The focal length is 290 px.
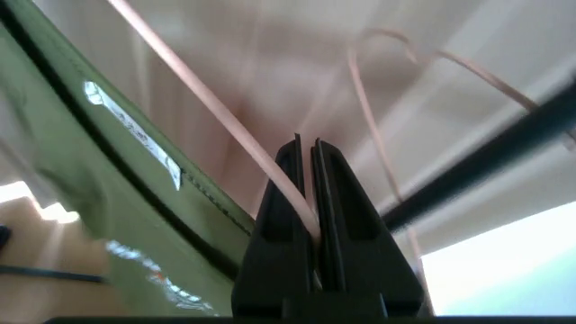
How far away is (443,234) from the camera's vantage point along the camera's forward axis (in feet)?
3.467

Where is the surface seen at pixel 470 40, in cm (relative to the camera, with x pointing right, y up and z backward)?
(26.5, 17.6, -41.2)

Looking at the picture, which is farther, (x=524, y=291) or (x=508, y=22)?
(x=524, y=291)

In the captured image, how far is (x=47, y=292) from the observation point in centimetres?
78.4

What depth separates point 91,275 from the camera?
82.7 centimetres

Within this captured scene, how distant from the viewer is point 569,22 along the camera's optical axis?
0.385m

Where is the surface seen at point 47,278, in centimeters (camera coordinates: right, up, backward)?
(-66.2, -32.0, -79.6)

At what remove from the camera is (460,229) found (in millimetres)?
1005

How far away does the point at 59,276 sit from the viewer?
80.6 cm

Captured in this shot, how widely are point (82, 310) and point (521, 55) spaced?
113.7cm

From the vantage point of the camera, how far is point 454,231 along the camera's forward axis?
1.026m

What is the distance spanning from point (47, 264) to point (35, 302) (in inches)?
3.86

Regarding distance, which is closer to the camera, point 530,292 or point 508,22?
point 508,22

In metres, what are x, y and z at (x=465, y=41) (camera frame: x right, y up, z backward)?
(0.259, 0.175, -0.413)

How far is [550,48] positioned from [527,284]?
28.52 inches

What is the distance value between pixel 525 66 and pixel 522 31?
2.72 inches

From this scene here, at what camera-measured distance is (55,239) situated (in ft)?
2.742

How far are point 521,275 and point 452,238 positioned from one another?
0.241 metres

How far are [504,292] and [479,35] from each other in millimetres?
844

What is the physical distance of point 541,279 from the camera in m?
0.791
